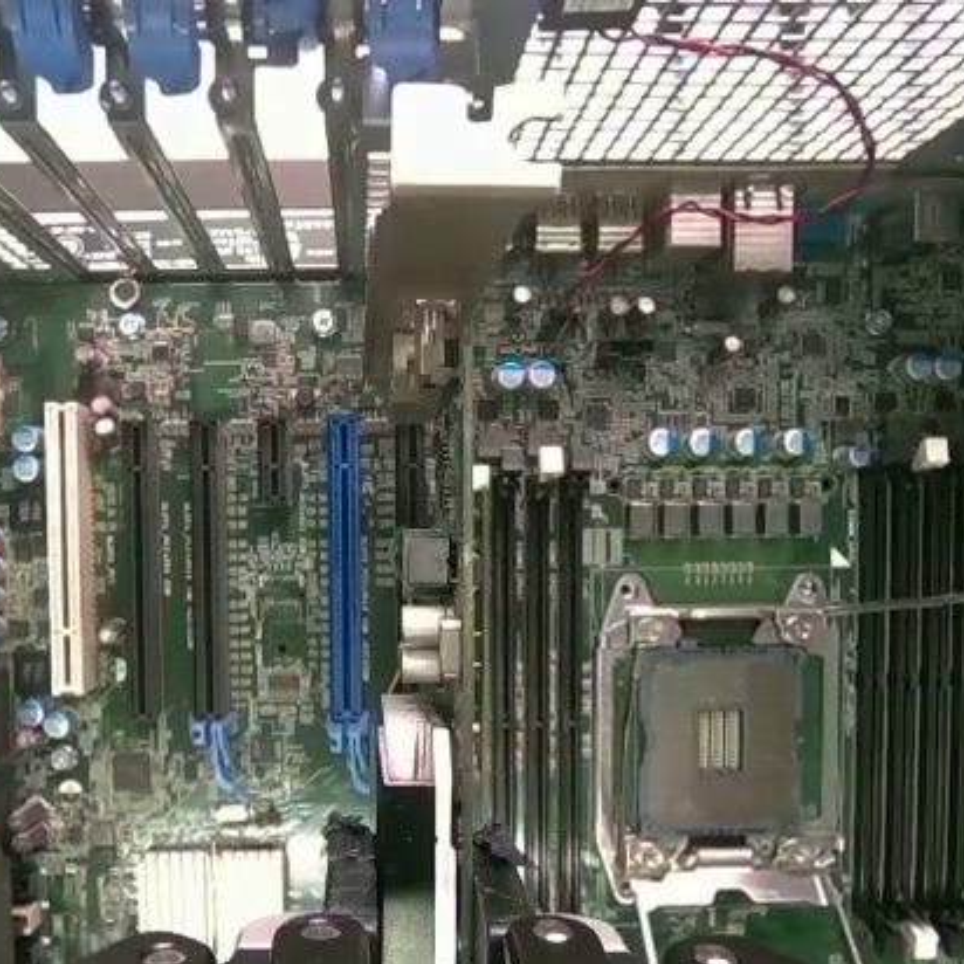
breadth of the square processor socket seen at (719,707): 0.050 m
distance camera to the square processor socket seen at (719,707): 0.285 m
